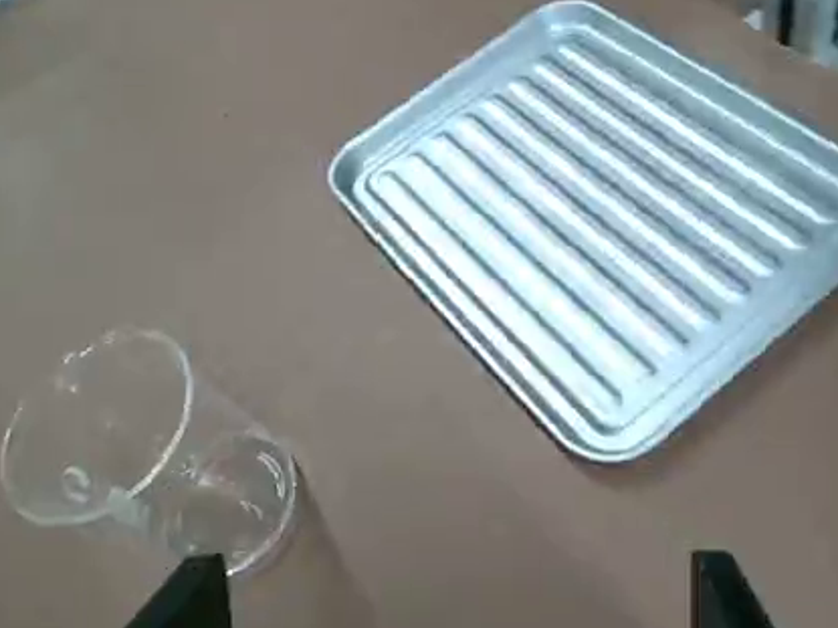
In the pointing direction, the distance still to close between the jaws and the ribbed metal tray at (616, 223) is 25.7 cm.
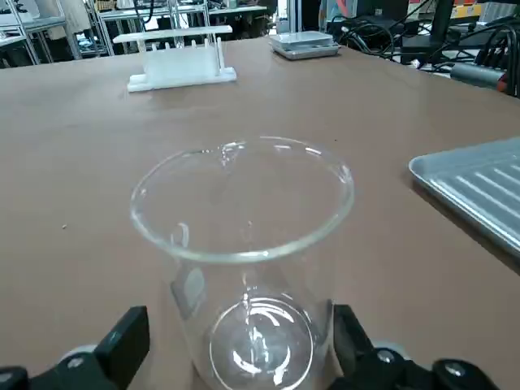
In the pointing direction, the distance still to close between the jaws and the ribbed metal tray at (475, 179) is 13.1 cm.
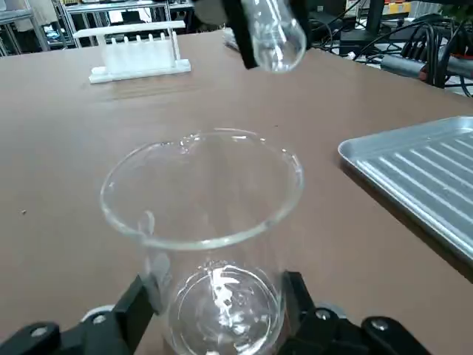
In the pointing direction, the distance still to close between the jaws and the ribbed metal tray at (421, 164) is 13.2 cm.
